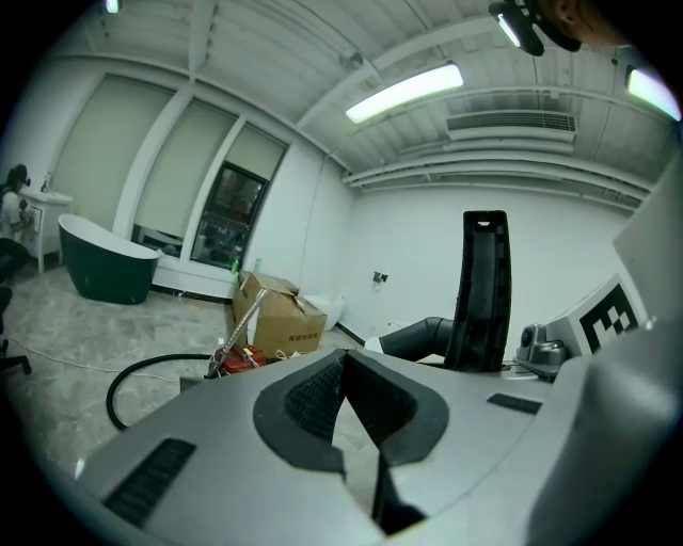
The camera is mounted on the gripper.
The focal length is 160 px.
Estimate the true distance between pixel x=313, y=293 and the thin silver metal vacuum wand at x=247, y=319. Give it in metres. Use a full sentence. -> The estimated distance from the thin silver metal vacuum wand at x=247, y=319 to pixel x=313, y=293 is 2.10 meters.
